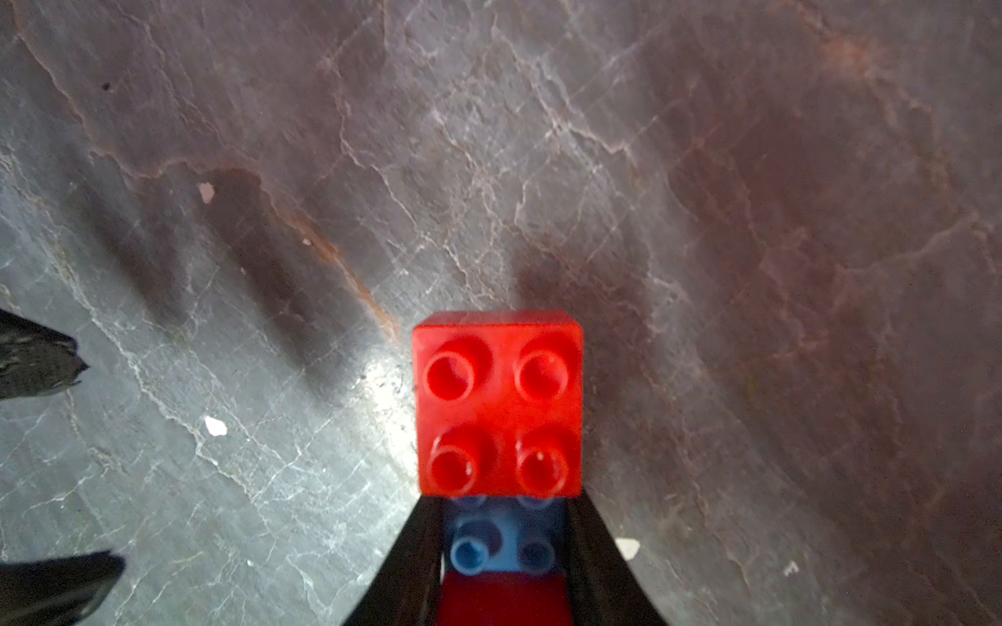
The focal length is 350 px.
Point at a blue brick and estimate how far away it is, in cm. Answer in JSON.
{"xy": [504, 547], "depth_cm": 8.1}
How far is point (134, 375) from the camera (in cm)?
13.1
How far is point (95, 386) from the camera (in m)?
0.132
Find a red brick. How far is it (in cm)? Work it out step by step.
Position in the image: (496, 404)
Edge pixels: (415, 406), (581, 405)
Span in pixels = sqrt((581 - 415)**2 + (406 - 405)**2) = 166 px
Actual span ~ 3.2 cm
Depth = focal length * actual span / span in pixels = 350 * 3.2 / 166 = 6.7 cm
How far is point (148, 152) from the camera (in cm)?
12.1
